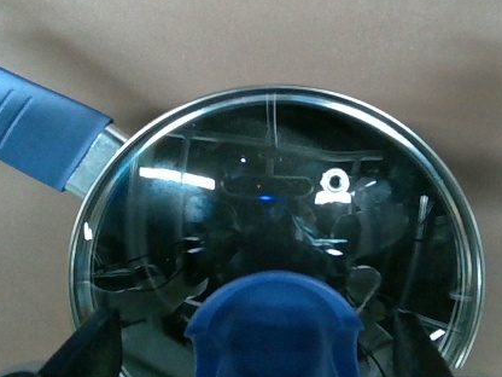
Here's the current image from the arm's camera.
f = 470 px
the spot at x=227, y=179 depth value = 18 cm
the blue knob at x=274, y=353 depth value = 15 cm
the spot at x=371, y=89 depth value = 26 cm
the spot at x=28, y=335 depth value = 30 cm
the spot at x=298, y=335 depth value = 15 cm
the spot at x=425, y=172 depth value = 17 cm
